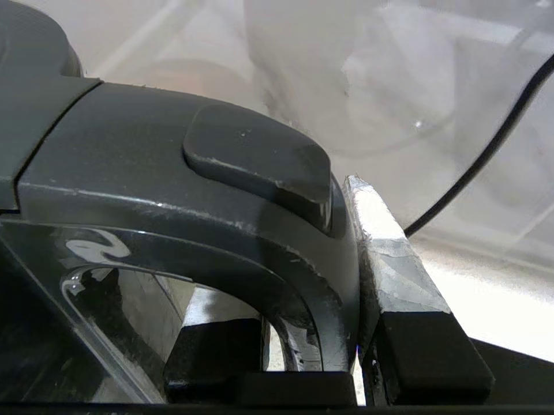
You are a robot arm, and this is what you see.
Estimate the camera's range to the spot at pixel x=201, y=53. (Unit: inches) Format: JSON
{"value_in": 10.7}
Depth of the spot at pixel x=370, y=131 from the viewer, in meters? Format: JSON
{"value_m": 0.287}
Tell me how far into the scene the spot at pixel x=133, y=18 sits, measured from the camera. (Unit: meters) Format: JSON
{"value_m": 0.261}
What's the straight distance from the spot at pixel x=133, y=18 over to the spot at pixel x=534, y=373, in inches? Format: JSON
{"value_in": 17.2}
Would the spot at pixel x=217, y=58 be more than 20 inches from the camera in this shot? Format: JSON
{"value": false}
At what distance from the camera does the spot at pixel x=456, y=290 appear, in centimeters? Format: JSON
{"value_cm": 37.5}
